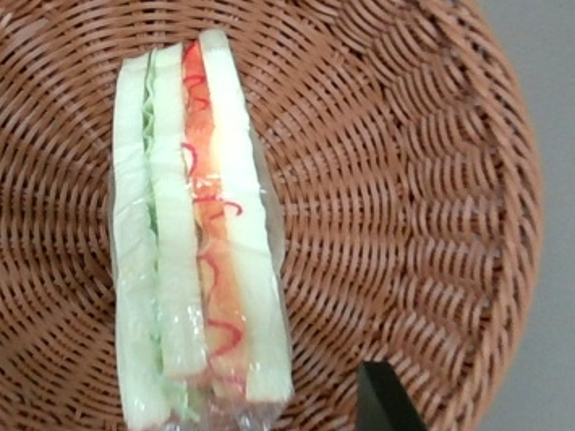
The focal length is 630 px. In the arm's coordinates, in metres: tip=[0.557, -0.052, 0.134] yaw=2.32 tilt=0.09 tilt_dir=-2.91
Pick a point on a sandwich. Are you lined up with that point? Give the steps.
Sandwich: pixel (193, 245)
Going straight down, the gripper lands at: (178, 359)
Offset right in the picture ≈ 0.005 m
Offset up in the picture ≈ 0.027 m
Picture right, in the arm's axes = (cos(yaw), sin(yaw)) = (cos(2.32), sin(2.32)) = (-0.681, 0.732)
Picture up, in the arm's axes = (-sin(yaw), cos(yaw)) = (-0.732, -0.681)
Move = offset right × picture right + offset up × picture up = 0.005 × (-0.681, 0.732) + 0.027 × (-0.732, -0.681) = (-0.023, -0.015) m
New position = tip + move = (0.557, -0.052) + (-0.023, -0.015) = (0.534, -0.067) m
Distance to move = √((-0.023)² + (-0.015)²) = 0.027 m
Lined up (within 0.02 m)? 0.027 ≥ 0.02, so no
